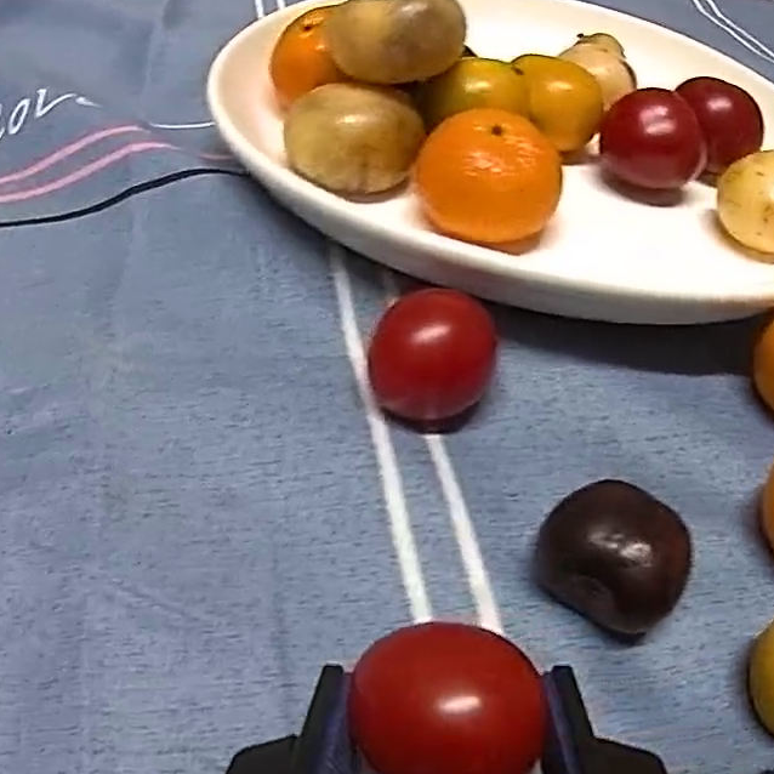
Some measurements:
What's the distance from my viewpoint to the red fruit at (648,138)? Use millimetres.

230 millimetres

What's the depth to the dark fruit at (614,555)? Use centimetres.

14.1 centimetres

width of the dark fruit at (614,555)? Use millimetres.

31 millimetres

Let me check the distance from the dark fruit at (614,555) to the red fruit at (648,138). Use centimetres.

16.5 centimetres

